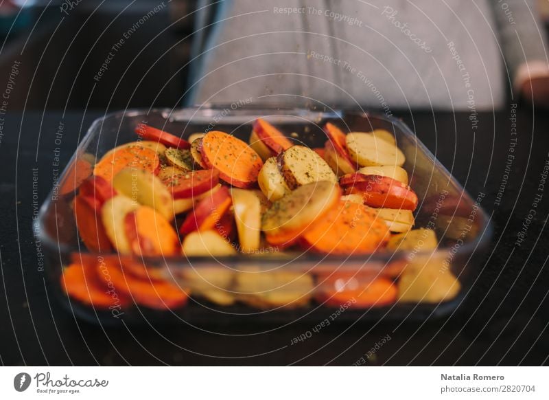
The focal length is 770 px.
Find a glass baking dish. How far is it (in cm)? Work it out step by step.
Location: (307, 306)
Edges: (39, 220), (488, 234)
Size in the image = √((488 − 39)² + (234 − 220)²) = 449 px
True size ≈ 30.7 cm
Distance from the camera = focal length × true size ÷ size in the image = 770 × 30.7 ÷ 449 = 52.6 cm
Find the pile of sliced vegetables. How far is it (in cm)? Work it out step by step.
Location: (251, 215)
Edges: (75, 212), (432, 231)
Size in the image = √((432 − 75)² + (231 − 212)²) = 358 px
True size ≈ 25.0 cm
Distance from the camera = focal length × true size ÷ size in the image = 770 × 25.0 ÷ 358 = 53.8 cm
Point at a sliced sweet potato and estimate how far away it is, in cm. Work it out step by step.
Location: (347, 231)
Edges: (302, 236), (386, 227)
Size in the image = √((386 − 302)² + (236 − 227)²) = 84 px
True size ≈ 5.8 cm
Distance from the camera = focal length × true size ÷ size in the image = 770 × 5.8 ÷ 84 = 53.2 cm
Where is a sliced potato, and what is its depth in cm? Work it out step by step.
Location: (300, 207)
Edges: (261, 228), (339, 187)
Size in the image = √((339 − 261)² + (228 − 187)²) = 88 px
True size ≈ 6.0 cm
Distance from the camera = focal length × true size ÷ size in the image = 770 × 6.0 ÷ 88 = 52.5 cm
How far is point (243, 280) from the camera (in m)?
0.495
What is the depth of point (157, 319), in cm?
52.5
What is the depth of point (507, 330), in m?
0.542
